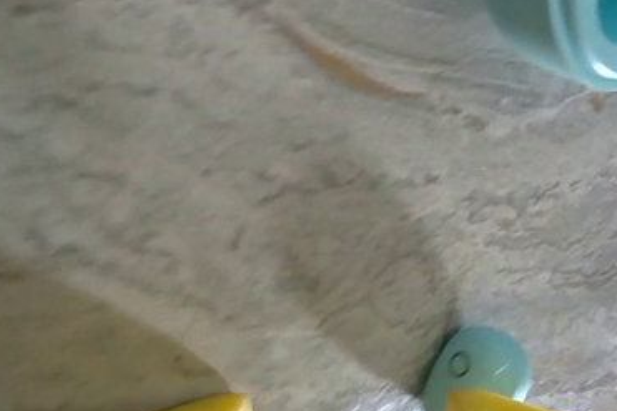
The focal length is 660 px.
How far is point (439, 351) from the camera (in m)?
0.115
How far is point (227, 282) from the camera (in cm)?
8.3
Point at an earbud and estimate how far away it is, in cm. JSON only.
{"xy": [478, 371], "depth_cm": 10.8}
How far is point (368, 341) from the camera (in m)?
0.103
